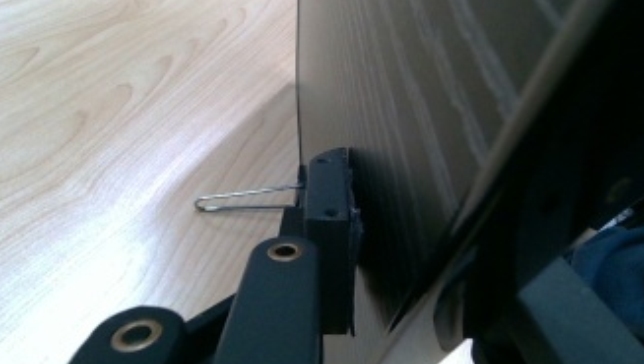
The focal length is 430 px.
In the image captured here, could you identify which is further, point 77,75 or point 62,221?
point 77,75

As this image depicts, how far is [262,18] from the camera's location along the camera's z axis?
437mm

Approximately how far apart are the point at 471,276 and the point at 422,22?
40 millimetres

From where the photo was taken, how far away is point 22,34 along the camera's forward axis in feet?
1.028

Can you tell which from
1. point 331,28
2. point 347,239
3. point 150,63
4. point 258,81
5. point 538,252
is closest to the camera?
point 538,252

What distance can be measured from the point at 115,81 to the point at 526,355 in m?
0.333

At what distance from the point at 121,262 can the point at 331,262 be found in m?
0.202

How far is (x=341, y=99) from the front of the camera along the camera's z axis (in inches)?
6.32

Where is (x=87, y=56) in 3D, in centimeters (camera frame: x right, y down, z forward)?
(-17.6, -9.5, 32.5)

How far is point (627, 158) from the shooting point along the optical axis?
45 millimetres

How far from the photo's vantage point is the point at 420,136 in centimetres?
6.7

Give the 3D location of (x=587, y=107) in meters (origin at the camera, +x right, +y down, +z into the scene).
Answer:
(0.026, -0.007, 0.040)

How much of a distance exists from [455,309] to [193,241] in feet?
0.748

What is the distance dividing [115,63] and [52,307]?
19.0 centimetres

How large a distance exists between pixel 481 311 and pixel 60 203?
0.257 meters

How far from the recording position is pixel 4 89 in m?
0.282

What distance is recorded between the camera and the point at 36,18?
1.073 ft

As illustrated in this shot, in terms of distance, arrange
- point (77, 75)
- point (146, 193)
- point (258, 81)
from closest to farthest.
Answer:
1. point (146, 193)
2. point (77, 75)
3. point (258, 81)

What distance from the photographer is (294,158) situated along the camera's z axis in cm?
34.4

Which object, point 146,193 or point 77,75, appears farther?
point 77,75

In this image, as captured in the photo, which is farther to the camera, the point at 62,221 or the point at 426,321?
the point at 62,221

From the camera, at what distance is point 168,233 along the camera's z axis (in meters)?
0.268

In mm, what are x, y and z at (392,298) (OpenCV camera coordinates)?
(13, 21, 77)
